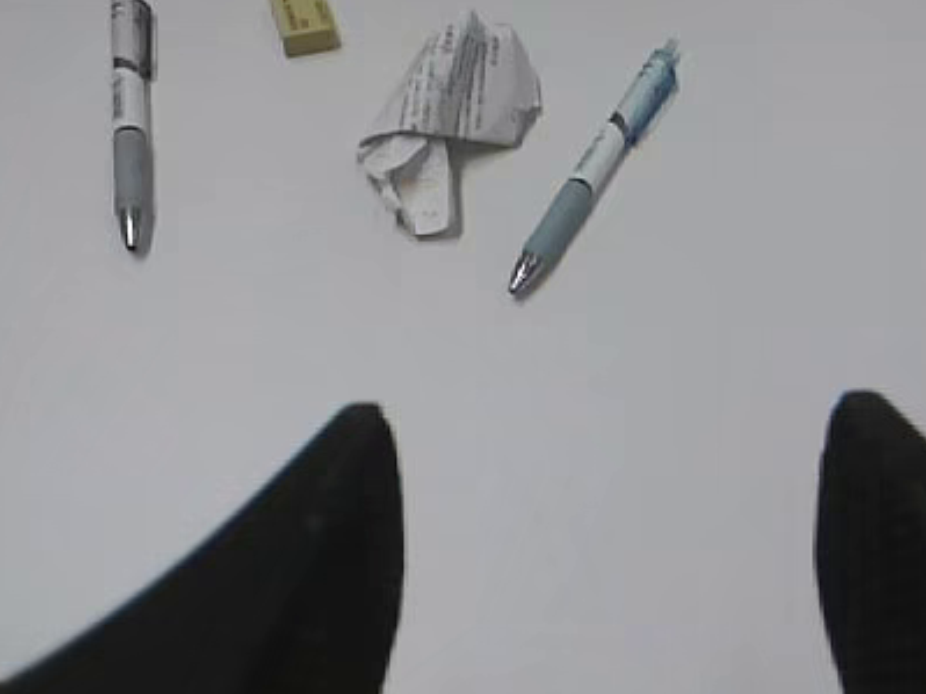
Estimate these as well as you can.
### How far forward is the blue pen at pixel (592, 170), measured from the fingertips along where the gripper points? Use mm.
306 mm

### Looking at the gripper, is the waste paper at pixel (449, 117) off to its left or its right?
left

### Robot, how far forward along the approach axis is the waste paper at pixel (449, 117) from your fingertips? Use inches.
12.1 in

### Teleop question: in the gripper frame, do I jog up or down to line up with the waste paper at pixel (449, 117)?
down

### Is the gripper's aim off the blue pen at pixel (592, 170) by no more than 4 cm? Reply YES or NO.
NO

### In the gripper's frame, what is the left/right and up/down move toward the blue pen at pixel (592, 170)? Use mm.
4 mm to the left / 79 mm down

